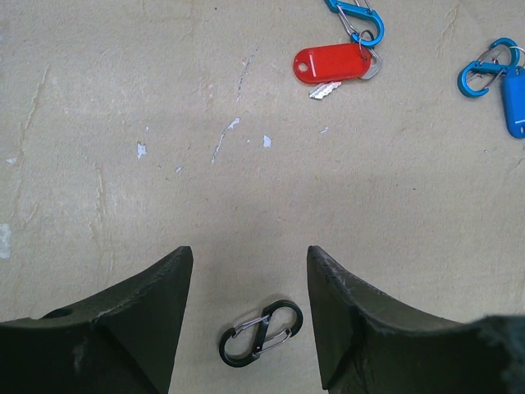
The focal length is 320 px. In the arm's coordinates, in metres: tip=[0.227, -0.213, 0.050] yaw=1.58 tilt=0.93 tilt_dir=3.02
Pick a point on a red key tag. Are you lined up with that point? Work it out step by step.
Red key tag: at (340, 61)
Spot straight below the gripper: (240, 248)
Error right in the image ≈ 0.058 m
Error up in the image ≈ 0.112 m
Image right, in the arm's axes = (cos(yaw), sin(yaw)) = (cos(1.58), sin(1.58)) = (-0.009, 1.000)
Image up, in the arm's axes = (-sin(yaw), cos(yaw)) = (-1.000, -0.009)
Move = error right × image right + error up × image up = 0.058 × (-0.009, 1.000) + 0.112 × (-1.000, -0.009) = (-0.113, 0.057) m
New position = tip + move = (0.227, -0.213) + (-0.113, 0.057) = (0.114, -0.156) m
Length of the move = √((-0.113)² + 0.057²) = 0.127 m
Lined up (within 0.02 m)? 0.127 ≥ 0.02, so no
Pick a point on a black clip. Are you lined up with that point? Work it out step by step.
Black clip: at (263, 322)
Spot straight below the gripper: (240, 248)
Error right in the image ≈ 0.013 m
Error up in the image ≈ -0.042 m
Image right, in the arm's axes = (cos(yaw), sin(yaw)) = (cos(1.58), sin(1.58)) = (-0.009, 1.000)
Image up, in the arm's axes = (-sin(yaw), cos(yaw)) = (-1.000, -0.009)
Move = error right × image right + error up × image up = 0.013 × (-0.009, 1.000) + (-0.042) × (-1.000, -0.009) = (0.042, 0.013) m
New position = tip + move = (0.227, -0.213) + (0.042, 0.013) = (0.269, -0.200) m
Length of the move = √(0.042² + 0.013²) = 0.044 m
Lined up (within 0.02 m)? 0.044 ≥ 0.02, so no
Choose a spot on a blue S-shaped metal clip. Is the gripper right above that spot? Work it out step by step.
Blue S-shaped metal clip: at (478, 66)
Spot straight below the gripper: (240, 248)
Error right in the image ≈ 0.158 m
Error up in the image ≈ 0.121 m
Image right, in the arm's axes = (cos(yaw), sin(yaw)) = (cos(1.58), sin(1.58)) = (-0.009, 1.000)
Image up, in the arm's axes = (-sin(yaw), cos(yaw)) = (-1.000, -0.009)
Move = error right × image right + error up × image up = 0.158 × (-0.009, 1.000) + 0.121 × (-1.000, -0.009) = (-0.122, 0.157) m
New position = tip + move = (0.227, -0.213) + (-0.122, 0.157) = (0.105, -0.056) m
Length of the move = √((-0.122)² + 0.157²) = 0.199 m
Lined up (within 0.02 m)? 0.199 ≥ 0.02, so no
